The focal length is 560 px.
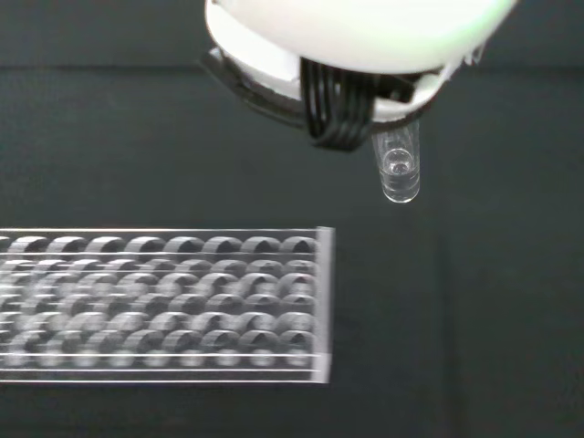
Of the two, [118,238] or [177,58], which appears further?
[177,58]

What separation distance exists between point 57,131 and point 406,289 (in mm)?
319

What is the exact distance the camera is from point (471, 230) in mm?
423

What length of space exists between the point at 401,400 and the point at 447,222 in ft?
0.46

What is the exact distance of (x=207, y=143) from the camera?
0.47 m

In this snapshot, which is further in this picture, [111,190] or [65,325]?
[111,190]

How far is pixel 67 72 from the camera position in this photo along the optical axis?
20.07 inches

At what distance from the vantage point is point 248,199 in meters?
0.44

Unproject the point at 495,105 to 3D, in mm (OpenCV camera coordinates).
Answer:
(171, -98, 478)

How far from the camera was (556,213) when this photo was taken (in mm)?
428

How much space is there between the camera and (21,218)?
438mm

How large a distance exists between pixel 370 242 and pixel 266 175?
3.94 inches

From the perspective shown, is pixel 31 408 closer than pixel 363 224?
Yes

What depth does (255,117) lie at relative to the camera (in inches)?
18.86

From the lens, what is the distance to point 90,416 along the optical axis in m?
0.37

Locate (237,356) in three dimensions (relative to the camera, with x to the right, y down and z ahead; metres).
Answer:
(-0.039, 0.093, 0.380)

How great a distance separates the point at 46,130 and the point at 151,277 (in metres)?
0.18

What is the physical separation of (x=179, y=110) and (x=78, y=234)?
5.40 inches

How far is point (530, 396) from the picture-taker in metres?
0.37

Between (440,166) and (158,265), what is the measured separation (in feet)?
0.77

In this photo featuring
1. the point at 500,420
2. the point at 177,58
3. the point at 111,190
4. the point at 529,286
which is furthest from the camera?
the point at 177,58

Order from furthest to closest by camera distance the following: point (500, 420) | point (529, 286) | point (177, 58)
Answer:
1. point (177, 58)
2. point (529, 286)
3. point (500, 420)

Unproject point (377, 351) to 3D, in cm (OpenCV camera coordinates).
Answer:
(5.7, 9.0, 38.2)
